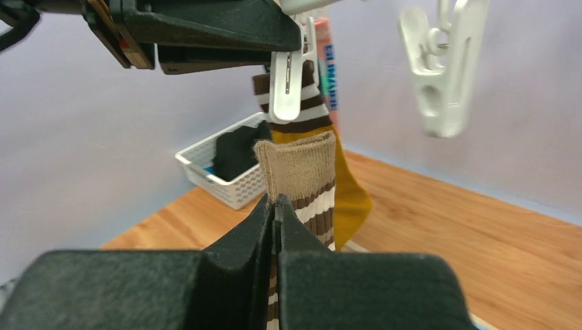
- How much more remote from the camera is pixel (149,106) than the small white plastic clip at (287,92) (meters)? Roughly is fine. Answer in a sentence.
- Pixel (149,106) is farther by 0.47 m.
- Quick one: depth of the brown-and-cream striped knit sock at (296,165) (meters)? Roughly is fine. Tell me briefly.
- Roughly 0.16 m.
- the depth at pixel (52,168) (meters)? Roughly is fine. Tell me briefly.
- Roughly 0.53 m.
